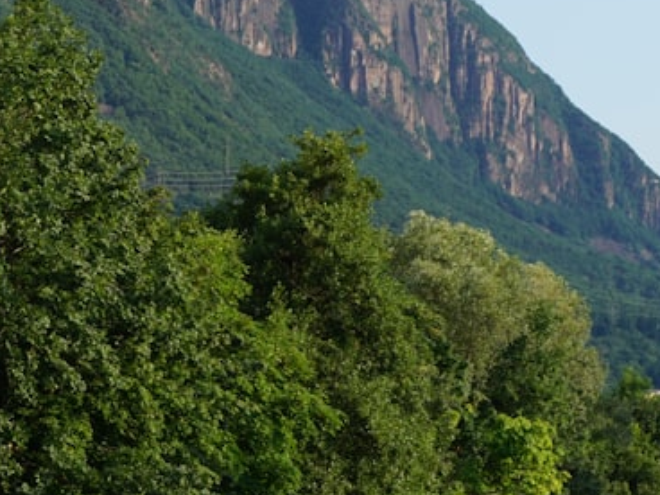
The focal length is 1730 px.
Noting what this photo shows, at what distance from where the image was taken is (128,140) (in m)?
31.3

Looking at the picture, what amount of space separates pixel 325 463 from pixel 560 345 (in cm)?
3888

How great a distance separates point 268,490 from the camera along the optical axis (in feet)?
120

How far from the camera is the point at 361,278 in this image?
151 ft

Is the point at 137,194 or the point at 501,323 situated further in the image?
the point at 501,323

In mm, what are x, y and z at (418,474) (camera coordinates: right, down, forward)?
(2150, 5512, 41844)

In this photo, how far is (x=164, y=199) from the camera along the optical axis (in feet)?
124

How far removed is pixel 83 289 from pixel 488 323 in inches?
1679

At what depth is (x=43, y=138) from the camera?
28.9 m

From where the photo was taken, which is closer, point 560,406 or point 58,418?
point 58,418

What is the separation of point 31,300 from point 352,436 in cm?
1537

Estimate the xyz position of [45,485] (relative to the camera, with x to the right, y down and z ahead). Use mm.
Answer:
(-4344, 3643, 26692)

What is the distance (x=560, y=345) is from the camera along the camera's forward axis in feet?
255

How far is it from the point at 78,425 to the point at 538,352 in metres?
35.2

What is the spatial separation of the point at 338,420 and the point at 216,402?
9015mm

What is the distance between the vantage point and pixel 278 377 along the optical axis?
37243 mm

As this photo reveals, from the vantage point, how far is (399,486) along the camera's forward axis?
41.0 m

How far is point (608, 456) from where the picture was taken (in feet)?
243

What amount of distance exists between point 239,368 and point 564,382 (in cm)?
3328

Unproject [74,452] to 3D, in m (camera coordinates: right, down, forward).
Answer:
(-3.90, 3.15, 26.69)
